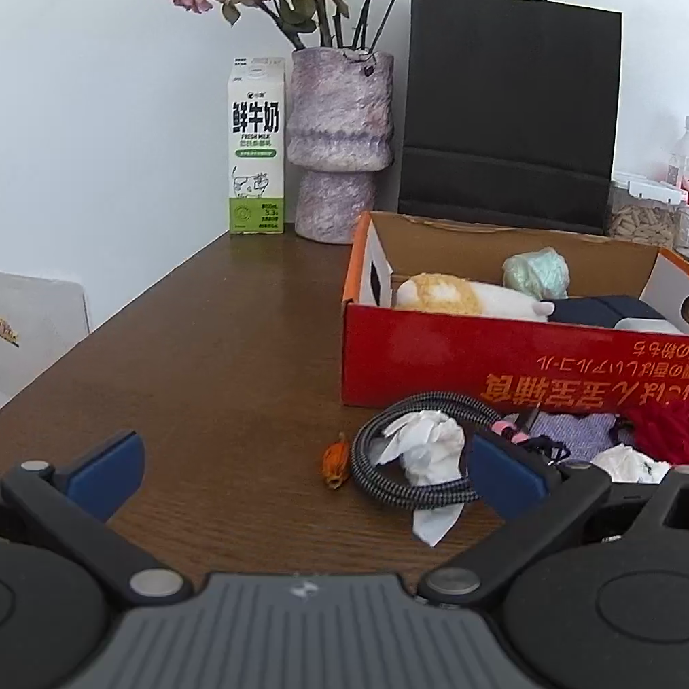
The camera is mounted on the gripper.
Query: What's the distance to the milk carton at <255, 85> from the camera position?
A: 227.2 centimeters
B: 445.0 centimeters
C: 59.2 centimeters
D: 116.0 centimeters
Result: C: 59.2 centimeters
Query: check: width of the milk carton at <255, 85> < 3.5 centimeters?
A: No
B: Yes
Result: A: No
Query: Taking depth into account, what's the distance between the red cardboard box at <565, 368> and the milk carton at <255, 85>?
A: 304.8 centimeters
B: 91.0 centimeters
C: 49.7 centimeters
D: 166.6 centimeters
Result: C: 49.7 centimeters
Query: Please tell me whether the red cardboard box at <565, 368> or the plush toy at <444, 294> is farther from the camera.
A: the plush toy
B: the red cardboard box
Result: A: the plush toy
